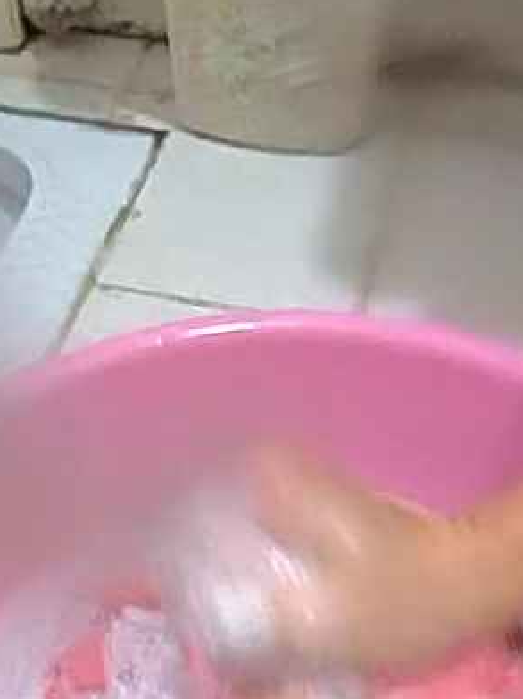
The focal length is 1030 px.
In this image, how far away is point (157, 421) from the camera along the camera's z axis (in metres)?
0.613

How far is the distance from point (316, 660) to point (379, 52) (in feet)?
2.606

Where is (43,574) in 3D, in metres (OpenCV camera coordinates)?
(-0.129, 0.133, 0.599)

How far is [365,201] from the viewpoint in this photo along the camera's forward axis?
43.14 inches

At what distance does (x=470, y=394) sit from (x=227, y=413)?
0.146 m

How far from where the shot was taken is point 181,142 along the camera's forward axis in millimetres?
1077

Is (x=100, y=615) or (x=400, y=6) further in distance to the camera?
(x=400, y=6)

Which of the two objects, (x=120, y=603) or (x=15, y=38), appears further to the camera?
(x=15, y=38)

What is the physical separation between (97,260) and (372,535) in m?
0.655

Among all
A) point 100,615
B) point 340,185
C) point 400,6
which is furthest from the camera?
point 340,185

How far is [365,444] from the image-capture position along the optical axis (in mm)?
640

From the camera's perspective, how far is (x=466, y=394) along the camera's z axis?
625mm

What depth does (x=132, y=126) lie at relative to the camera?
108.9 cm

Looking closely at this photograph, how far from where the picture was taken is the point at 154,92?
1113 mm

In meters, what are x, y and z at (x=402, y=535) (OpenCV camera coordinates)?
(0.045, 0.060, 0.332)

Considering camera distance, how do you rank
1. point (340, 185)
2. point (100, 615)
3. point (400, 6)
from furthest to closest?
point (340, 185)
point (400, 6)
point (100, 615)

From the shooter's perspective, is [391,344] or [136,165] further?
[136,165]

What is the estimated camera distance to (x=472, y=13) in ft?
3.284

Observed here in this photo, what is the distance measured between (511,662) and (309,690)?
0.080 m

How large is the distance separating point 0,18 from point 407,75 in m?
0.467

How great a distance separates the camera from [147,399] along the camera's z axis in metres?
0.609

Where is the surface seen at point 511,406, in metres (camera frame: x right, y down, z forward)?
(0.150, 0.035, 0.626)

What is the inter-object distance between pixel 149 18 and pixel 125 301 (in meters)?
0.462
